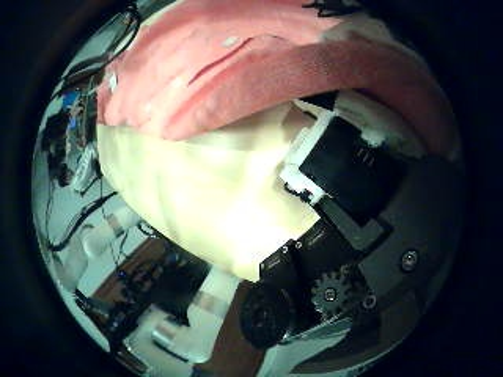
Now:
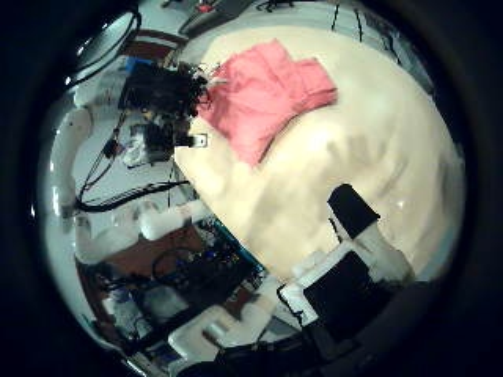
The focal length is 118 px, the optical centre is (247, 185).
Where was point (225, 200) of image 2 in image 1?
[134, 194]
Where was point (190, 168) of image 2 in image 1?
[111, 177]
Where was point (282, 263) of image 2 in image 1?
[205, 247]
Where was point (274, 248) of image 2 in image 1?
[187, 232]
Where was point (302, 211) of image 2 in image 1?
[177, 170]
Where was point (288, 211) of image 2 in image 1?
[167, 177]
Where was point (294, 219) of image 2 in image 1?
[176, 184]
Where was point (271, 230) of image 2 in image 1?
[170, 209]
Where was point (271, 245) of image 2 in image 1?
[182, 229]
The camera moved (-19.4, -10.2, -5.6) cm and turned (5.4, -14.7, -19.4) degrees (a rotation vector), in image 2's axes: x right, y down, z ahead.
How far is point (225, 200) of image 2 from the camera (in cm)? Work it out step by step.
In image 1: (134, 194)
Lens distortion: too large to triangulate
Depth ≈ 42.4 cm
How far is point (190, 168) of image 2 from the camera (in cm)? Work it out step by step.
In image 1: (111, 177)
Lens distortion: too large to triangulate
Depth ≈ 53.3 cm
